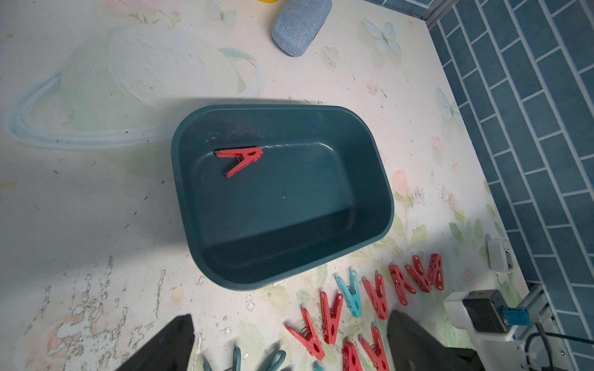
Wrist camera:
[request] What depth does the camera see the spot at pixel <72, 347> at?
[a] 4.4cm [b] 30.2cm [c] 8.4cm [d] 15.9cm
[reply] d
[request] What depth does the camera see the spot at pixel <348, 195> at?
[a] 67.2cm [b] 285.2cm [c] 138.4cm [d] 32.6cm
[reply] d
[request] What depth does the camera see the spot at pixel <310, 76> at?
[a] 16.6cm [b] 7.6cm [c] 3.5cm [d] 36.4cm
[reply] d
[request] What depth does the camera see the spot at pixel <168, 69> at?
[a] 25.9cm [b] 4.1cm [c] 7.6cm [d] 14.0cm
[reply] a
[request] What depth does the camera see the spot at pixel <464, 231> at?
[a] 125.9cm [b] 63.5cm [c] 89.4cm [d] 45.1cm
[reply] d
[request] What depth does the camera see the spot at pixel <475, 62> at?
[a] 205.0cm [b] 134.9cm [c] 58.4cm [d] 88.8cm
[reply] c
